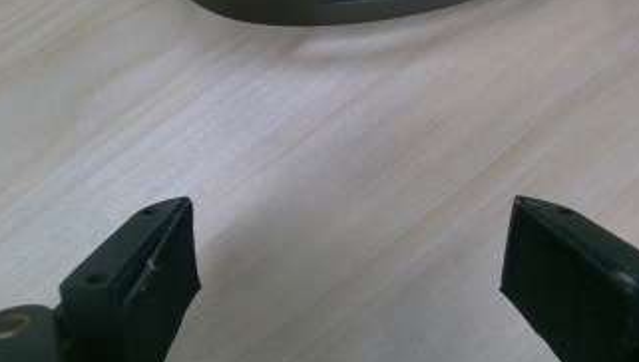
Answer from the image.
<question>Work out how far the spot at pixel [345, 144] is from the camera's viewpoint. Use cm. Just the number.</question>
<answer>14.8</answer>
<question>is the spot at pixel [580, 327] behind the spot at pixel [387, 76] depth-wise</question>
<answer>no</answer>
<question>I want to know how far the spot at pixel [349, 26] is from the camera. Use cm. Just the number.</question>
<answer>15.3</answer>
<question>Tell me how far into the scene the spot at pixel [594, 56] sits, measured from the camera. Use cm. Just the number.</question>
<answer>16.7</answer>
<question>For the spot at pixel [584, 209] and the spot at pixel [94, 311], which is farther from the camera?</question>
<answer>spot at pixel [584, 209]</answer>
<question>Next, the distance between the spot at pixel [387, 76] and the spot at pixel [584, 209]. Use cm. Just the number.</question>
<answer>8.7</answer>
